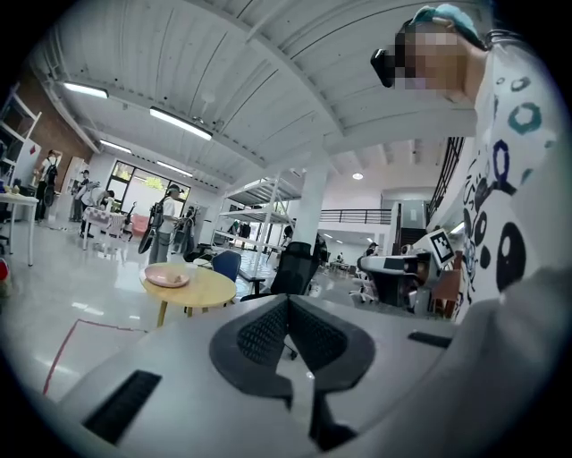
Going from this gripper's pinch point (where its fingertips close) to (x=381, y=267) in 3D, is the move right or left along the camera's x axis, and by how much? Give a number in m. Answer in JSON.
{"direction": "right", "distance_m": 0.155}

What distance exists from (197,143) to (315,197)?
128.56 inches

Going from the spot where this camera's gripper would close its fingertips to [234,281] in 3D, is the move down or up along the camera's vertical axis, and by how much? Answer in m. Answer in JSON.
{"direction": "down", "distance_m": 0.600}

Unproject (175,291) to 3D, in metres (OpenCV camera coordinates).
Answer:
(-0.539, 0.309, 0.525)

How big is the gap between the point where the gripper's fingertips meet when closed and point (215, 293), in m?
0.76

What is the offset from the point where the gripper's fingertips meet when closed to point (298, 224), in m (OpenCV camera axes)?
(0.188, -0.106, 1.756)

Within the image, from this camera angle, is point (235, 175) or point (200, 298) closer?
point (200, 298)

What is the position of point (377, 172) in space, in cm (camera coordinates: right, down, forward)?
(537.1, -328.3, 660.2)

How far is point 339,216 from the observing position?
7806mm

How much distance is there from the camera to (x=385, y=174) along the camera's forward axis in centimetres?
637.4

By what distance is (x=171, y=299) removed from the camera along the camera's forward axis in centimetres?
45.3

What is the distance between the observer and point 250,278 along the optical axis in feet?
4.68

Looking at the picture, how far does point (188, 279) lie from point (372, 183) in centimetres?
881.3

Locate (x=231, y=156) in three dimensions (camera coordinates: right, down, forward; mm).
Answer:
(-1406, -1911, 3214)

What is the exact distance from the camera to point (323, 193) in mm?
1978

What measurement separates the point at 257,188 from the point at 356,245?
755.4cm

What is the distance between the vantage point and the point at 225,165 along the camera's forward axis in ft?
12.30

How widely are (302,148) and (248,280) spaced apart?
2385 mm

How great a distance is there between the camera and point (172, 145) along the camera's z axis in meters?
2.77

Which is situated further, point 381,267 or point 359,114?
point 359,114

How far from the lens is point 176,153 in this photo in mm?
3135

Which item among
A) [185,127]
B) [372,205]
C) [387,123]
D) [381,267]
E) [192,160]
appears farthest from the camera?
[372,205]

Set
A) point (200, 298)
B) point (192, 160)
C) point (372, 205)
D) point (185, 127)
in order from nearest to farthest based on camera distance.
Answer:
1. point (200, 298)
2. point (185, 127)
3. point (192, 160)
4. point (372, 205)

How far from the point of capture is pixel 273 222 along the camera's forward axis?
8.247 feet

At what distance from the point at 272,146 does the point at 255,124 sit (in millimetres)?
601

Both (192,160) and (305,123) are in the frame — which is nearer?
(305,123)

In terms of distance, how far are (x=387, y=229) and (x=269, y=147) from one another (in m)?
6.86
